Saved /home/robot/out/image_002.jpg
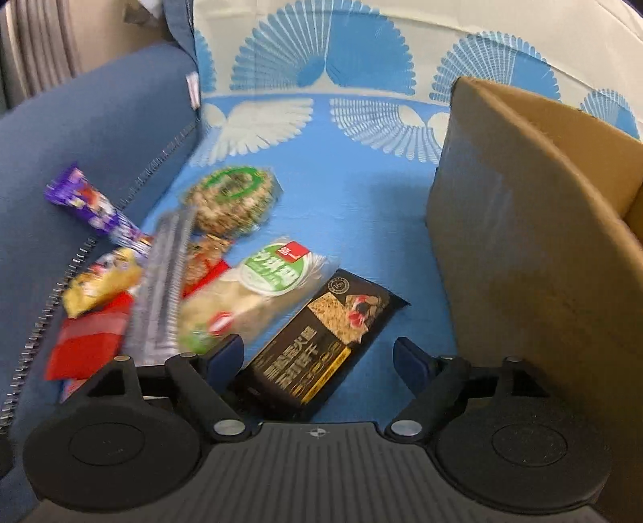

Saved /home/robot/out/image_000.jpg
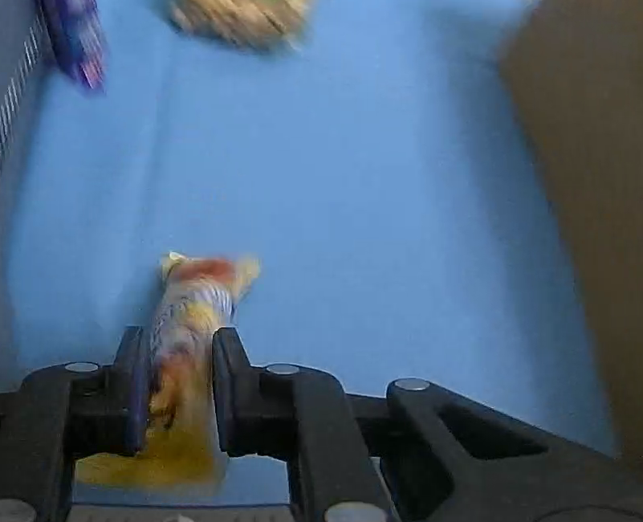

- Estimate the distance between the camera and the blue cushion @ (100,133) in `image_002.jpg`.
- 7.7 inches
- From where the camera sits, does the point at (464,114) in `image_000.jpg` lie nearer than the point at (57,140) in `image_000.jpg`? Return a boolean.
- false
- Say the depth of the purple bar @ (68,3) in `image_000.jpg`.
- 9.3 inches
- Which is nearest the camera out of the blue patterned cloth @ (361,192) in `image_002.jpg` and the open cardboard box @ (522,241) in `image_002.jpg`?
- the open cardboard box
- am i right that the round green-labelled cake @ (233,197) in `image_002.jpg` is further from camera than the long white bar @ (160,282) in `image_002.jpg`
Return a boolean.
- true
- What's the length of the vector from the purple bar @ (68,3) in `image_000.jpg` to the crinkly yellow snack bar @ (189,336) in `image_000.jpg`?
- 7.2 inches
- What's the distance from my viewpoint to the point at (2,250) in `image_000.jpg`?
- 8.2 inches
